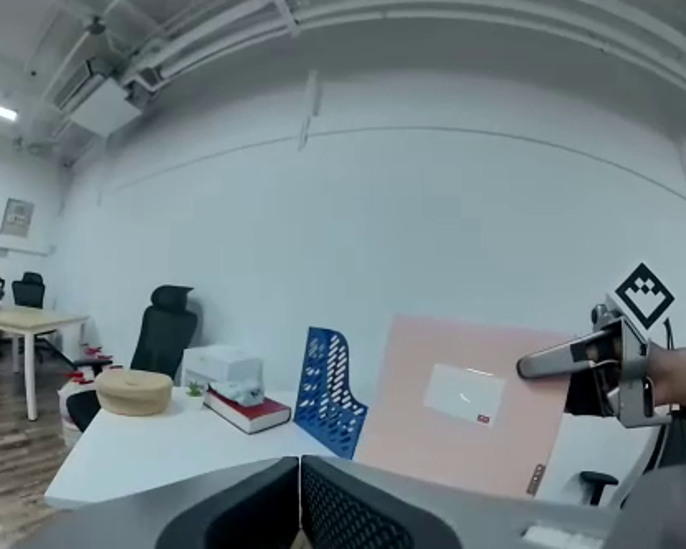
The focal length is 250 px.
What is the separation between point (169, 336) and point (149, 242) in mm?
996

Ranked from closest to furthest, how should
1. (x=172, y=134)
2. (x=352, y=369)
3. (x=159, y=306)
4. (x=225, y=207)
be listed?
1. (x=352, y=369)
2. (x=159, y=306)
3. (x=225, y=207)
4. (x=172, y=134)

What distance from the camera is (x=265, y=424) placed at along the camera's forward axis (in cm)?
58.6

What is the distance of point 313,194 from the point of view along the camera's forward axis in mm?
1376

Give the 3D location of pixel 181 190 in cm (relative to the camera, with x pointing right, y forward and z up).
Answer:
(-121.8, 170.4, 70.4)

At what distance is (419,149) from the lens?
127.9 centimetres

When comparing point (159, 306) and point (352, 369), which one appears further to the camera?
point (159, 306)

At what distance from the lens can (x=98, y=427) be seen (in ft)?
1.127

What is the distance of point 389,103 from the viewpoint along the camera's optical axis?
139.3 centimetres

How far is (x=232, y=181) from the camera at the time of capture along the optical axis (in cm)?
156.4

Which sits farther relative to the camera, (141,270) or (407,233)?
(141,270)

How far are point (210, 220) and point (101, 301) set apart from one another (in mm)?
1641

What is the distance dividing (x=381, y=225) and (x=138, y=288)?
1927 millimetres

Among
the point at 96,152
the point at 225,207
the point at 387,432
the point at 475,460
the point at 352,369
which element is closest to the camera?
the point at 475,460

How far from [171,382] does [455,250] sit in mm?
1226

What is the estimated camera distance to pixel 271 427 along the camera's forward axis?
609 mm

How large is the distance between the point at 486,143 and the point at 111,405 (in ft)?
6.057

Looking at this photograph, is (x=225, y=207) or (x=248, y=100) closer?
(x=225, y=207)

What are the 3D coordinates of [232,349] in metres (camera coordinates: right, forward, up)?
(-0.581, 1.185, -0.386)

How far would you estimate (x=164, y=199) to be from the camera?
1750mm

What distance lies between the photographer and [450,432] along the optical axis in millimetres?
259

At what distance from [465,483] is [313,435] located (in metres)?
0.501

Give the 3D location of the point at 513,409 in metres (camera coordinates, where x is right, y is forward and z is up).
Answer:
(0.202, 0.238, -0.142)
